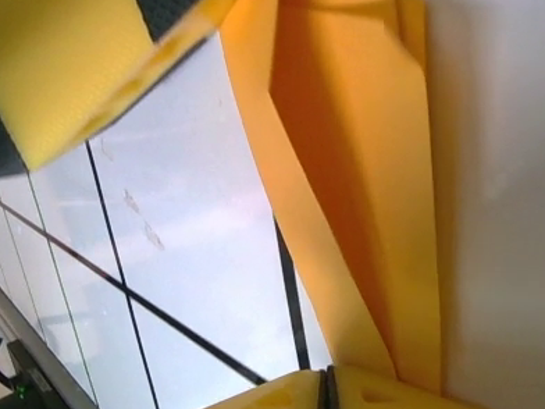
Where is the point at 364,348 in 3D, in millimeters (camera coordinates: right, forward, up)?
(15, 87, -23)

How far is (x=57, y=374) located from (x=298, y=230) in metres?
0.329

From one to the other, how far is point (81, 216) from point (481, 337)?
6.75 inches

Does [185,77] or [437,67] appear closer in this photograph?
[437,67]

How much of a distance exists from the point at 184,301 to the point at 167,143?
46 mm

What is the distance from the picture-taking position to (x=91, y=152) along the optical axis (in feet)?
0.582

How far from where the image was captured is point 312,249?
88mm

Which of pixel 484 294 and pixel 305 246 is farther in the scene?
pixel 305 246

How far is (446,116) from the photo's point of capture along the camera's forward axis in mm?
64

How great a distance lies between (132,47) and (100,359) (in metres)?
0.214

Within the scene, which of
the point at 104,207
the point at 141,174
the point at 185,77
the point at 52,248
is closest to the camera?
the point at 185,77

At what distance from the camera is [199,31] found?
8.5 cm

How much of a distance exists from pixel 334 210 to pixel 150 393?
6.04 inches

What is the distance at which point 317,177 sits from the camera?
8.2 cm

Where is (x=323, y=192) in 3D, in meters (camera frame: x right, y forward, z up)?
(0.008, 0.082, 0.002)

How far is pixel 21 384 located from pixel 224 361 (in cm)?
36.2

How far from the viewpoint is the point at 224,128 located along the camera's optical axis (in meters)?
0.108

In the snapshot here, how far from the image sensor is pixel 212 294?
13.6cm

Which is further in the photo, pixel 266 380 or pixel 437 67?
pixel 266 380

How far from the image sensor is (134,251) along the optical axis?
0.173 meters

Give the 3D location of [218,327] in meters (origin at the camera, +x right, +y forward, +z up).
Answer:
(-0.013, 0.139, -0.031)

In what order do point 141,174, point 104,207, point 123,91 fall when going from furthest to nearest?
point 104,207 → point 141,174 → point 123,91

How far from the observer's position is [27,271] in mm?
354
